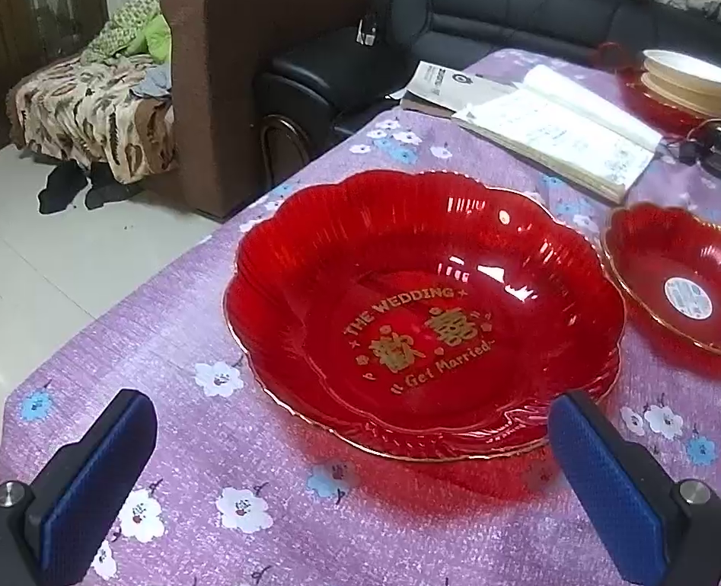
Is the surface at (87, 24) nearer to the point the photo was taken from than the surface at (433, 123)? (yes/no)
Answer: No.
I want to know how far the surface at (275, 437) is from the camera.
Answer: 21.0 cm.
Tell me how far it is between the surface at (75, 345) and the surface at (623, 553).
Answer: 27.5 cm.
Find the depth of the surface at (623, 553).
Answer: 6.8 cm.
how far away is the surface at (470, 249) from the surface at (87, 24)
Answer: 328.3 cm.
